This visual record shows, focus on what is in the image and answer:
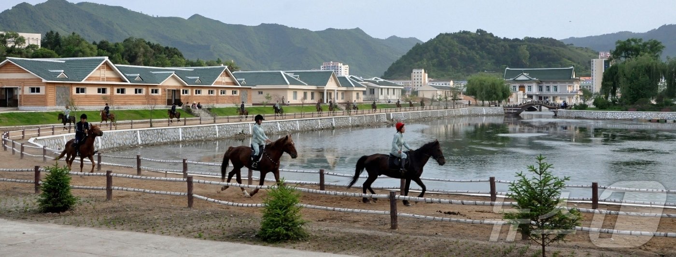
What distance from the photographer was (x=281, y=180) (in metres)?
11.4

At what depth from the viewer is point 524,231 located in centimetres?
1012

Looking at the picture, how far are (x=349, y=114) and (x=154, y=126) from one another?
100 ft

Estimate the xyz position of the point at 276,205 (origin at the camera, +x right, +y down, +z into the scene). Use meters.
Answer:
(-1.07, 1.35, 10.66)

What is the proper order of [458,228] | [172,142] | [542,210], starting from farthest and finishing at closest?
1. [172,142]
2. [458,228]
3. [542,210]

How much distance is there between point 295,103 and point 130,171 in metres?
56.0

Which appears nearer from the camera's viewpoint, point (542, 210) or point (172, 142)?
point (542, 210)

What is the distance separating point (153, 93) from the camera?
58.0m

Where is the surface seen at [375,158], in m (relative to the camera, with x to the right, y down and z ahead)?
(0.96, 0.77, 15.76)

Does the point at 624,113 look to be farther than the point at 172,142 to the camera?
Yes

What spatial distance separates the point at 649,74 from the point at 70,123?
69.1 metres

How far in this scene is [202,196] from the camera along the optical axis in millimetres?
13938

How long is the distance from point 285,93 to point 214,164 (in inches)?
2261

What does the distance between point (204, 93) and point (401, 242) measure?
56.1 metres

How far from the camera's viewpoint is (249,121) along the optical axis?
52.3 metres

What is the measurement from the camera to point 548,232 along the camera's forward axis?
367 inches

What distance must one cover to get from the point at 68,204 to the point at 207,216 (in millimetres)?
3190

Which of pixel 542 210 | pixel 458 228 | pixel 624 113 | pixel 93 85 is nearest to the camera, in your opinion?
pixel 542 210

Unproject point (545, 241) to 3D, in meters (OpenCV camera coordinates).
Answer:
(3.34, 1.83, 9.85)

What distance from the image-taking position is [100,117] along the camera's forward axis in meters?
47.3

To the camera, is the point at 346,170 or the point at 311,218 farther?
the point at 346,170

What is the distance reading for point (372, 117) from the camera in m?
70.0

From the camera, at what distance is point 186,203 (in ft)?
49.1
